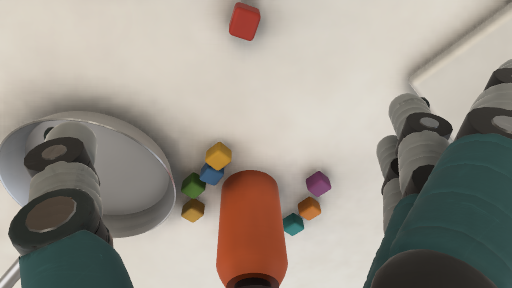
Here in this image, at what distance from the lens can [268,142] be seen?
0.382 m

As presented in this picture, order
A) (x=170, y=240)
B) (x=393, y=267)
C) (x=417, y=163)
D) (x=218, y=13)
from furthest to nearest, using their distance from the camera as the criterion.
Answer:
(x=170, y=240) > (x=218, y=13) > (x=417, y=163) > (x=393, y=267)

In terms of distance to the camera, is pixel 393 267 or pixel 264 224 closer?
pixel 393 267

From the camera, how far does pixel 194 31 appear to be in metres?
0.296

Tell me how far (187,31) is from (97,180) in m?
0.216

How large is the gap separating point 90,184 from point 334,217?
0.420 m

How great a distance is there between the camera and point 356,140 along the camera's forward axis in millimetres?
385

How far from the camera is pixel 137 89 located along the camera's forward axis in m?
0.331

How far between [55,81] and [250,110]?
8.17 inches

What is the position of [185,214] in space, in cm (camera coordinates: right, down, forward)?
(-9.8, 9.8, 42.6)

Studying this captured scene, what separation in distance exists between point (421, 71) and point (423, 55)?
0.017 metres

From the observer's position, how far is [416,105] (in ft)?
0.415

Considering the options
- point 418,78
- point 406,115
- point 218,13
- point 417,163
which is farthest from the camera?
point 418,78

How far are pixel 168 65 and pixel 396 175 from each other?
0.258m

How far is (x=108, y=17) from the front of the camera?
0.286m

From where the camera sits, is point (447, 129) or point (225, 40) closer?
point (447, 129)

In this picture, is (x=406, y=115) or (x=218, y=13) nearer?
(x=406, y=115)

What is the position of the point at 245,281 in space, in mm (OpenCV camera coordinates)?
(-11, 138, 310)

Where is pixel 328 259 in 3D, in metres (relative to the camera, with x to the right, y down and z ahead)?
(0.129, 0.205, 0.548)

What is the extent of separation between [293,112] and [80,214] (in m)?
0.287

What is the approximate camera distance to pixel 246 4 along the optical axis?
0.279 meters

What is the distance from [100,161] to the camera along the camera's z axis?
38.4cm

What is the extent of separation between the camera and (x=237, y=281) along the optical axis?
1.039 ft
